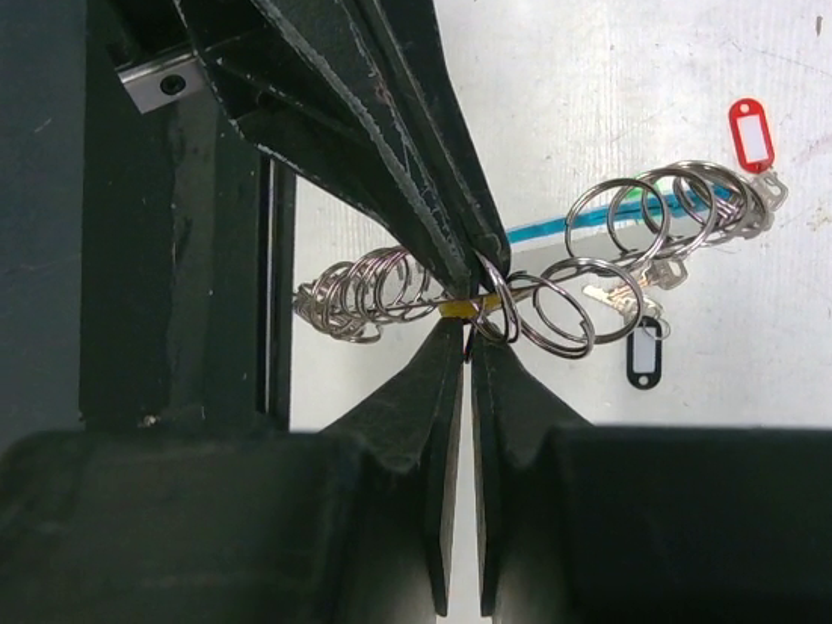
What distance lies between the red-tagged key at 748,121 and the tips of the gripper (mm)? Tell me briefly. Something like 314 mm.
